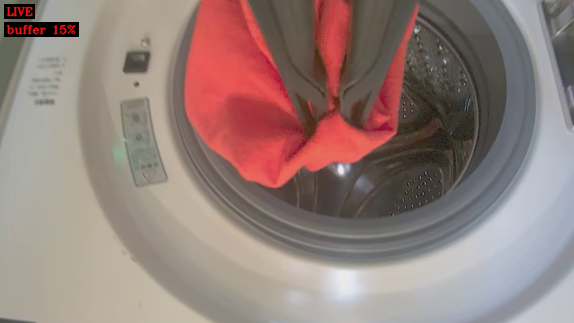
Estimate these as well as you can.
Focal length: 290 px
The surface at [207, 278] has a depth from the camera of 8.5 in.
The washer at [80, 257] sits 8.6 in from the camera.
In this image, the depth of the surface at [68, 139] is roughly 9.7 in.
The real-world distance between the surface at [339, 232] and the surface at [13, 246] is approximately 9.3 in.
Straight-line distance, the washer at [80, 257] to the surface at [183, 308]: 3.3 in.
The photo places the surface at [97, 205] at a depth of 9.0 in.
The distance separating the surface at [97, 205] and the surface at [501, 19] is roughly 15.2 in.
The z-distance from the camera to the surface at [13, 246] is 8.9 in.
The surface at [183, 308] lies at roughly 7.9 in from the camera.
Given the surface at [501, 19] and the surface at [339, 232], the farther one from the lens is the surface at [501, 19].
